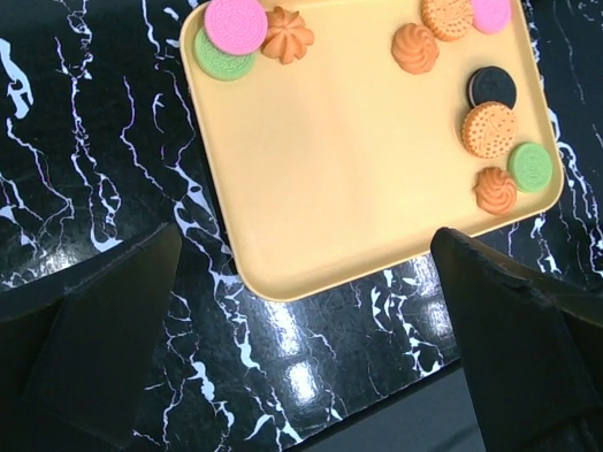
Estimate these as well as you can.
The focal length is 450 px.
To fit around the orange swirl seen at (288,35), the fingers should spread 3.6 cm.
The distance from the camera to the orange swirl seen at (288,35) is 33.1 cm.
